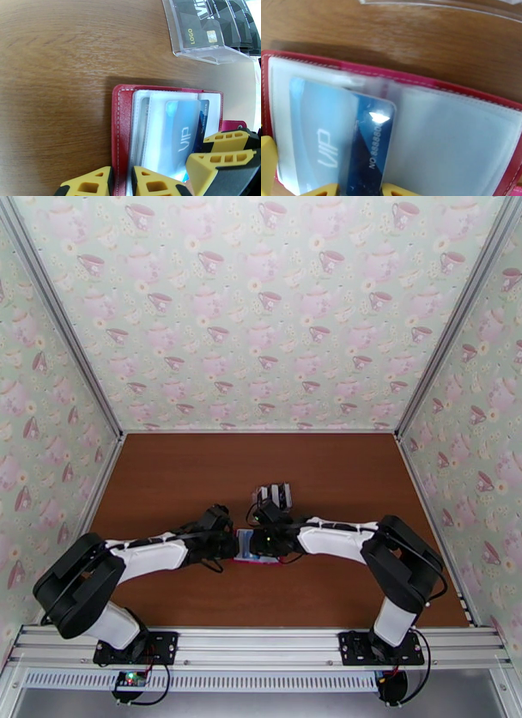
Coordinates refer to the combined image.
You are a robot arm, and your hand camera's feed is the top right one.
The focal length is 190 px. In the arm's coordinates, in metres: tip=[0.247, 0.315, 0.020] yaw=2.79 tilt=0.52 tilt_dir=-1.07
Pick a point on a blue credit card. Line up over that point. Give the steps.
Blue credit card: at (368, 144)
Where the gripper would land: (370, 184)
Error right in the image ≈ 0.002 m
Error up in the image ≈ 0.026 m
Image right, in the arm's axes = (cos(yaw), sin(yaw)) = (cos(2.79), sin(2.79)) = (-0.939, 0.344)
Image up, in the arm's axes = (-sin(yaw), cos(yaw)) = (-0.344, -0.939)
Move = error right × image right + error up × image up = 0.002 × (-0.939, 0.344) + 0.026 × (-0.344, -0.939) = (-0.011, -0.024) m
Goal = tip + move = (0.247, 0.315) + (-0.011, -0.024) = (0.236, 0.291) m
Length of the move = √((-0.011)² + (-0.024)²) = 0.026 m
Lined up already (within 0.02 m)? 0.026 ≥ 0.02, so no
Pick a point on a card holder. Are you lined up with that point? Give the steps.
Card holder: at (459, 139)
Where the gripper would land: (370, 184)
Error right in the image ≈ 0.041 m
Error up in the image ≈ 0.029 m
Image right, in the arm's axes = (cos(yaw), sin(yaw)) = (cos(2.79), sin(2.79)) = (-0.939, 0.344)
Image up, in the arm's axes = (-sin(yaw), cos(yaw)) = (-0.344, -0.939)
Move = error right × image right + error up × image up = 0.041 × (-0.939, 0.344) + 0.029 × (-0.344, -0.939) = (-0.048, -0.013) m
Goal = tip + move = (0.247, 0.315) + (-0.048, -0.013) = (0.199, 0.302) m
Length of the move = √((-0.048)² + (-0.013)²) = 0.050 m
Lined up (within 0.02 m)? 0.050 ≥ 0.02, so no
